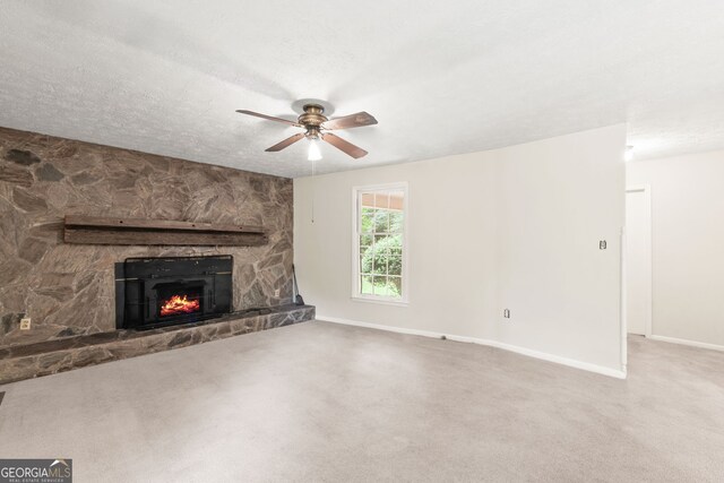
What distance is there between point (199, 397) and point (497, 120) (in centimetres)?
363

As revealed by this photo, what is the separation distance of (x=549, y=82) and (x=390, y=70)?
117cm

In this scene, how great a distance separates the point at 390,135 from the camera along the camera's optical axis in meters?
3.84

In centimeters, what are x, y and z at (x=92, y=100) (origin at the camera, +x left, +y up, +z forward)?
(220, 116, 292)

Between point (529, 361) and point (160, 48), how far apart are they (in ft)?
14.1

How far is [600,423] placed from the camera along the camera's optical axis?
2.55 metres

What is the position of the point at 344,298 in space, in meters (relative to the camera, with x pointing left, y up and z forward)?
(0.29, -0.92, 5.80)

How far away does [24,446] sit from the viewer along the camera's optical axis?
87.4 inches

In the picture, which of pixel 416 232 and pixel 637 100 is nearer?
pixel 637 100

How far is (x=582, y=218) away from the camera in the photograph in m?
3.73

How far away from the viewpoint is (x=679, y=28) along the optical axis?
193cm

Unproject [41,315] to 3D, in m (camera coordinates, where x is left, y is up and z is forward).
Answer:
(3.44, -0.79, 3.83)

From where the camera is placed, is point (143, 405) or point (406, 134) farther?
point (406, 134)

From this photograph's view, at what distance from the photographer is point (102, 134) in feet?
12.5

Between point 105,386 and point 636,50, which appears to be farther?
point 105,386

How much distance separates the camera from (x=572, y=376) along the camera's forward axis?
3475 mm

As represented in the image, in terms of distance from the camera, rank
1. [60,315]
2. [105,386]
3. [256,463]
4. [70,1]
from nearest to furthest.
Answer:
[70,1] → [256,463] → [105,386] → [60,315]

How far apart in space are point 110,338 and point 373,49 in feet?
13.4

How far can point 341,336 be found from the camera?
16.2 ft

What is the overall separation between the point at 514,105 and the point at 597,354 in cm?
260

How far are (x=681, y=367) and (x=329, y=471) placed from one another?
156 inches

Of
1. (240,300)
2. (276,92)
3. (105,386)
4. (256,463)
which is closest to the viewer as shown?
(256,463)

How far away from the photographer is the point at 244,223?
564cm
